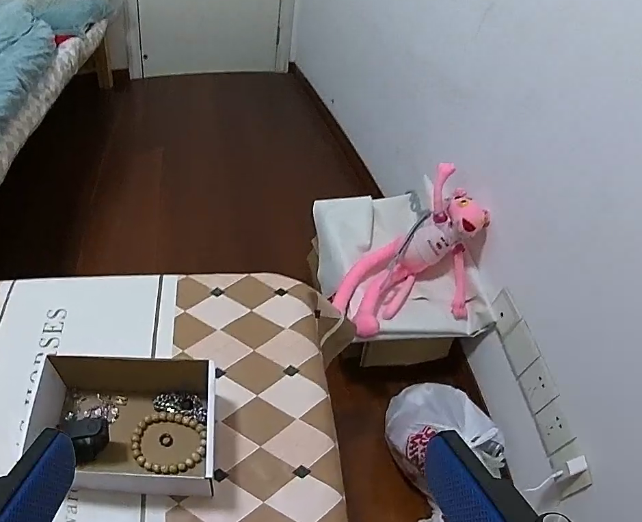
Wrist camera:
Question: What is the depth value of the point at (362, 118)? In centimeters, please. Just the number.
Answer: 152.2

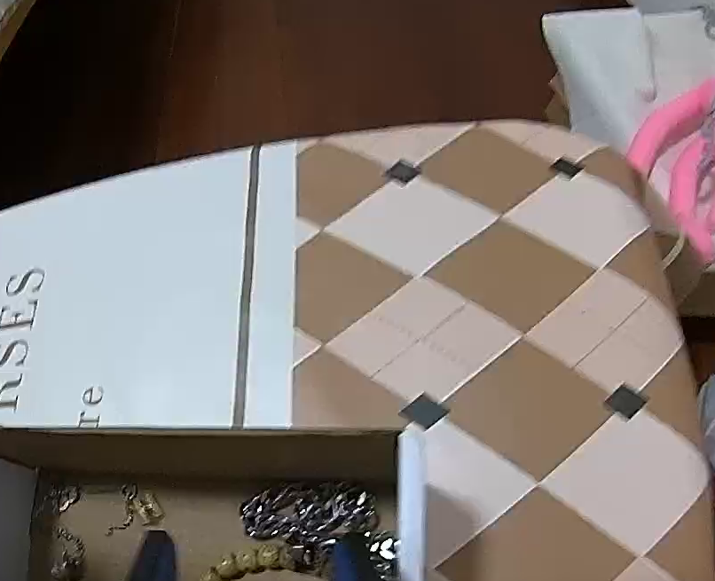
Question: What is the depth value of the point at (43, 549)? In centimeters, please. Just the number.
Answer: 19.4

